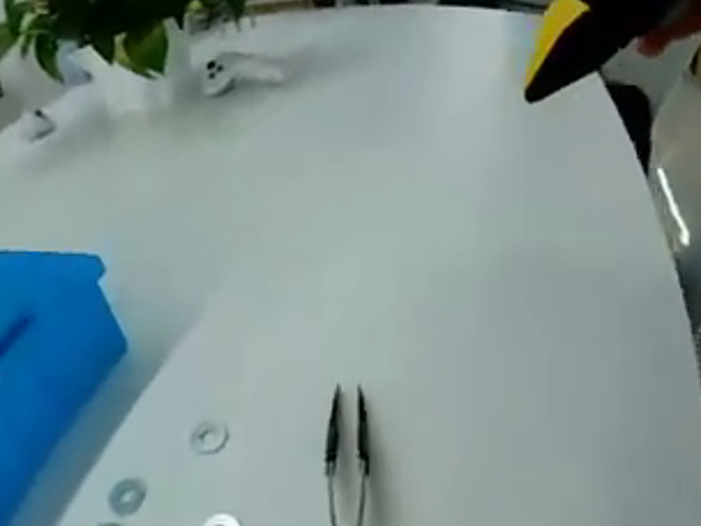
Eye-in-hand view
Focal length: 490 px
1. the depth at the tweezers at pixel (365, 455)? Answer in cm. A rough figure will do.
17cm
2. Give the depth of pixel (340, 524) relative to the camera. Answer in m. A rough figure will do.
0.15m
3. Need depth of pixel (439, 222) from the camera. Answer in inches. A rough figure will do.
12in
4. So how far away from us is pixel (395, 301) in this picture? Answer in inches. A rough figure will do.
10in
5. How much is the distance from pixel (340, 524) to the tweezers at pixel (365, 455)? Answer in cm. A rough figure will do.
3cm
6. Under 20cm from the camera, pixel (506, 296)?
no
